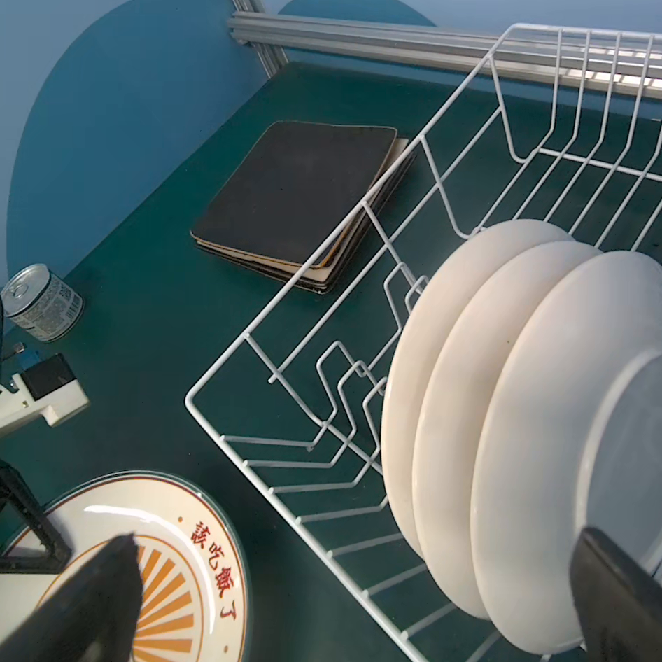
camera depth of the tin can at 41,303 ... 58.7 cm
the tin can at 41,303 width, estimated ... 9.7 cm
